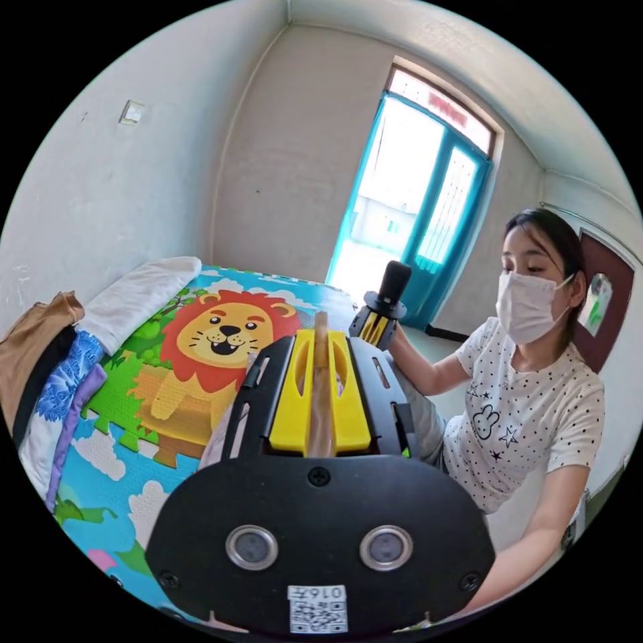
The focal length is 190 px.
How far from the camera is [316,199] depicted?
134.6 centimetres

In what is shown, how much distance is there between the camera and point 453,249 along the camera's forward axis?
180.9cm

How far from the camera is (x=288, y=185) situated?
1.25m

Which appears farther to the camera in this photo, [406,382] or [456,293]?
[456,293]

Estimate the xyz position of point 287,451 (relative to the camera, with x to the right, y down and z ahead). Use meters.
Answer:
(-0.013, 0.046, 0.061)

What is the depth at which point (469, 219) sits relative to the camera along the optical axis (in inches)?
61.21

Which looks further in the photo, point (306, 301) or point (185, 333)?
point (306, 301)

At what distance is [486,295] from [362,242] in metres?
1.99

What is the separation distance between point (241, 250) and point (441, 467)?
1928mm

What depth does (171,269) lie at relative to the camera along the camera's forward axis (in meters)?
0.54

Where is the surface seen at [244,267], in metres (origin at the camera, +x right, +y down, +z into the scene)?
(-0.723, -0.551, 1.607)

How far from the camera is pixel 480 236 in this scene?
1576 millimetres

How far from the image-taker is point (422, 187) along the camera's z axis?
1.43 meters

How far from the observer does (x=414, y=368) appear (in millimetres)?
514

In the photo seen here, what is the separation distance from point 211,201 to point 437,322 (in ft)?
9.34

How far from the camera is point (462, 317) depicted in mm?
2277

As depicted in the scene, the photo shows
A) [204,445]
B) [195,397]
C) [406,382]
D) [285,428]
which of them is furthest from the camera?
[406,382]

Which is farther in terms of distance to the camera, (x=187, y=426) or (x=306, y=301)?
(x=306, y=301)

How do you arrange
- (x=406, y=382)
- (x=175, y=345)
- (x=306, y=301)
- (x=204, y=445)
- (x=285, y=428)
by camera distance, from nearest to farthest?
1. (x=285, y=428)
2. (x=204, y=445)
3. (x=175, y=345)
4. (x=406, y=382)
5. (x=306, y=301)

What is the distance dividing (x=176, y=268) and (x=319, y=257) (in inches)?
50.85

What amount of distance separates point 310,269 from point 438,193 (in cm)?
158.5

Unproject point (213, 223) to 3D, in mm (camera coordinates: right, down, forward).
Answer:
(-937, -891, 1318)

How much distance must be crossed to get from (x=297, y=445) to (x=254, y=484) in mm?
22
